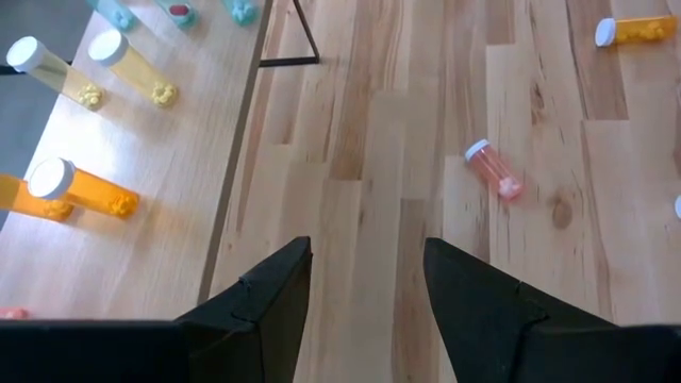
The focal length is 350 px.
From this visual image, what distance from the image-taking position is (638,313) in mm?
286

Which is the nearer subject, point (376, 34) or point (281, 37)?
point (376, 34)

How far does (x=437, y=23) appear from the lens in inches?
16.65

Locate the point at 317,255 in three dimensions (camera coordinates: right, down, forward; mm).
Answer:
(-27, 65, 365)

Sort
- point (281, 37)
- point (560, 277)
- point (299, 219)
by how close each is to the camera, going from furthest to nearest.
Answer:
point (281, 37) > point (299, 219) > point (560, 277)

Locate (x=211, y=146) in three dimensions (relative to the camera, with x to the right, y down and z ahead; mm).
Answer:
(-99, -36, 259)

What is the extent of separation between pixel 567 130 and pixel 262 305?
0.38 metres

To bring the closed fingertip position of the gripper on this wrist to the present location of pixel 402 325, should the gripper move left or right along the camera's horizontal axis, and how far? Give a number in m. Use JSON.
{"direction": "right", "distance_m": 0.047}

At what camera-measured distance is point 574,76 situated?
0.36 metres

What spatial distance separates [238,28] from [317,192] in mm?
179

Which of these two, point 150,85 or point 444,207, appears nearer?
point 150,85

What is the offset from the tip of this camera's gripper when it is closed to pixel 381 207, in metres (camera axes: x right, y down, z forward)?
(0.031, -0.005, 0.256)

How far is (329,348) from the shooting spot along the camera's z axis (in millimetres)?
333

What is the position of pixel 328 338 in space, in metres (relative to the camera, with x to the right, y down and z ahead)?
(-0.014, 0.141, 0.336)

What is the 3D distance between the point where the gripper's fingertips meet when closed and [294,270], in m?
0.04

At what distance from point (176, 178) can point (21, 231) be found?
14.0 cm

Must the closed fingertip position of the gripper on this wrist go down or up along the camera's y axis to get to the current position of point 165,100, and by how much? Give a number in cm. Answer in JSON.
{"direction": "up", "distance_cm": 9.6}

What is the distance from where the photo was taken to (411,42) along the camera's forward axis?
0.42 meters

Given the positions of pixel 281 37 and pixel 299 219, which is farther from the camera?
pixel 281 37

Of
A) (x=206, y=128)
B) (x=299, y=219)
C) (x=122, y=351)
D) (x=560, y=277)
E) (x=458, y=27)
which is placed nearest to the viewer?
(x=122, y=351)

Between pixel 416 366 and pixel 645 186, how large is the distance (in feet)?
0.88

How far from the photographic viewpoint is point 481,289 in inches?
2.87

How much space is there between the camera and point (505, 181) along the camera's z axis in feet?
1.11

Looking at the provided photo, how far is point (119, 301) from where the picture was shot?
0.770 feet

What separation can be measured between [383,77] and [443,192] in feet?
0.53

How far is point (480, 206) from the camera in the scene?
13.49 inches
